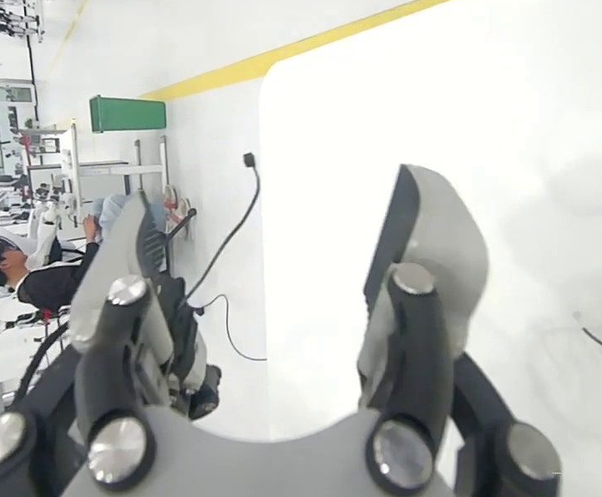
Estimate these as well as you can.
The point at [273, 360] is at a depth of 54.9 cm.
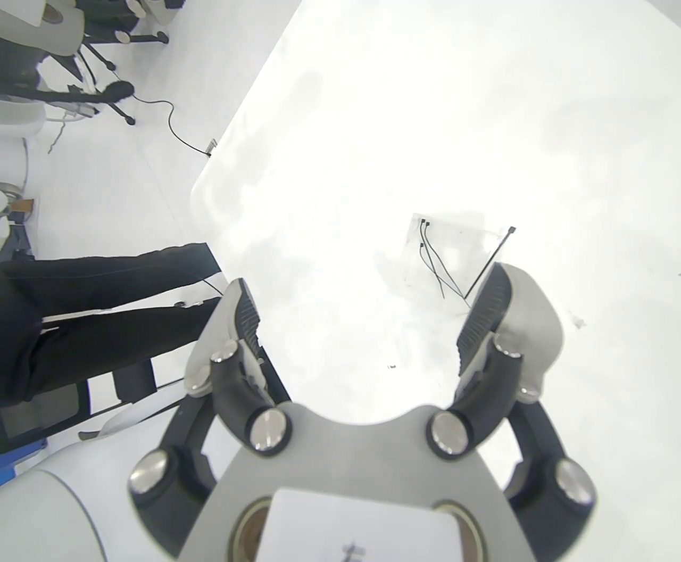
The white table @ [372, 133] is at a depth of 29.7 cm.
